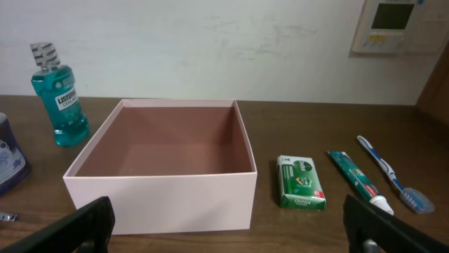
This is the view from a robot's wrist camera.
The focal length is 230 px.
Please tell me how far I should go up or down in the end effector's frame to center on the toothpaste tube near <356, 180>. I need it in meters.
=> Go 0.143 meters down.
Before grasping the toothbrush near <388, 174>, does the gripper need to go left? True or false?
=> false
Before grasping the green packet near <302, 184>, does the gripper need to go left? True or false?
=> false
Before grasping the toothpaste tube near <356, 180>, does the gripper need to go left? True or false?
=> false
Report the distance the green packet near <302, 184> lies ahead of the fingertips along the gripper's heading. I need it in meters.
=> It's 0.179 meters.
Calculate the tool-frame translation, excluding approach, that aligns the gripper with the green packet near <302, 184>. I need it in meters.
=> Move the gripper 0.108 meters right and 0.131 meters down.
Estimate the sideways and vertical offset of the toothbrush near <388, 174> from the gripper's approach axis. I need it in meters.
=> To line the gripper up with the toothbrush near <388, 174> in its own frame, it should move 0.265 meters right and 0.151 meters down.
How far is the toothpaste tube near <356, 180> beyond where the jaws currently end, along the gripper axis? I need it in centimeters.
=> Looks like 20.2 centimeters.
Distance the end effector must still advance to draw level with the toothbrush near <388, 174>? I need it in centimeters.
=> The toothbrush near <388, 174> is 22.8 centimeters ahead.
